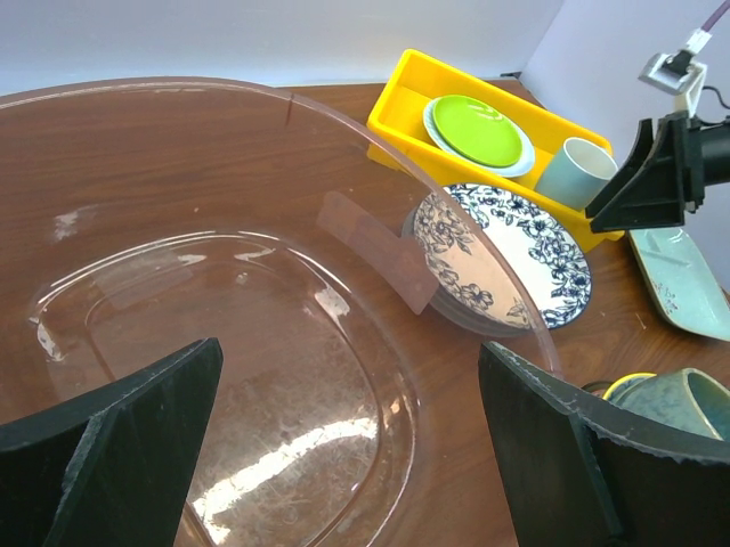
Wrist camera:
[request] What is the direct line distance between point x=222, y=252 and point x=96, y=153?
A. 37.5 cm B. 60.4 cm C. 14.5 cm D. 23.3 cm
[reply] C.
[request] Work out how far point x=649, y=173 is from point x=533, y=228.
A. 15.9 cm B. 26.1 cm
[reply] A.
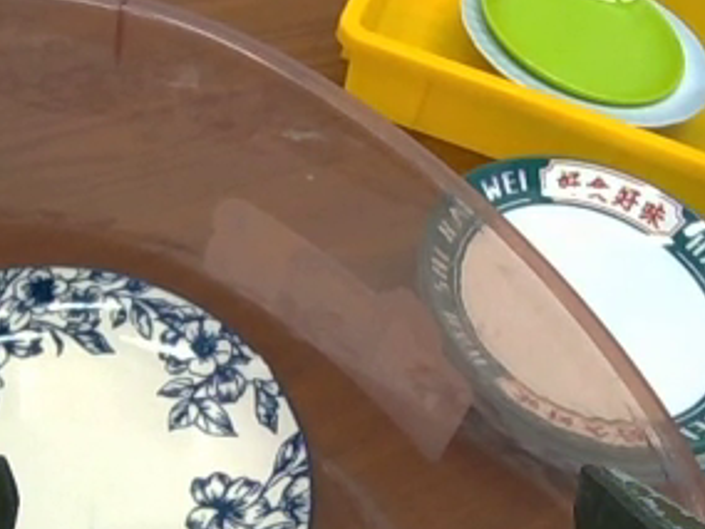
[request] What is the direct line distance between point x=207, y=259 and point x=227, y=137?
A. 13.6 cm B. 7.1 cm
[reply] B.
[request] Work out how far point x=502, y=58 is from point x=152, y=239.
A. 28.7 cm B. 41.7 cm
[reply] A.
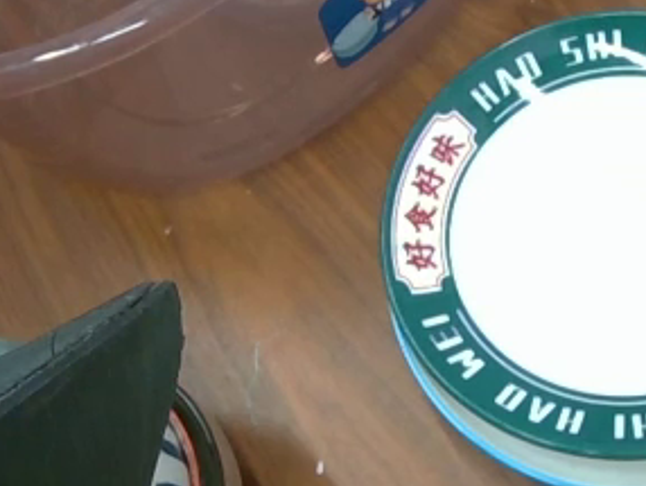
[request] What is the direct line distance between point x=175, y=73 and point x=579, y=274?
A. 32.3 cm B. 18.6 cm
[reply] B.
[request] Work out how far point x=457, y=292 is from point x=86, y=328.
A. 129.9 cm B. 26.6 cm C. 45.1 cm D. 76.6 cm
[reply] B.
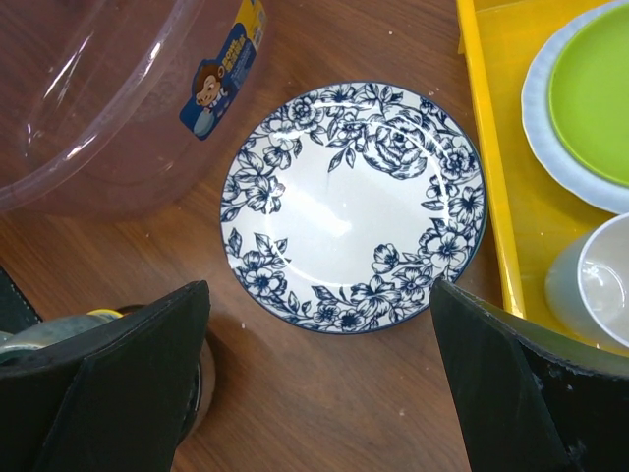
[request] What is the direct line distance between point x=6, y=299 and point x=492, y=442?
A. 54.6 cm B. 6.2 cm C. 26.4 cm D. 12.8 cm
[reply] A.
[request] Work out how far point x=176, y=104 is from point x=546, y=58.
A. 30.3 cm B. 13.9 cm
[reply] A.
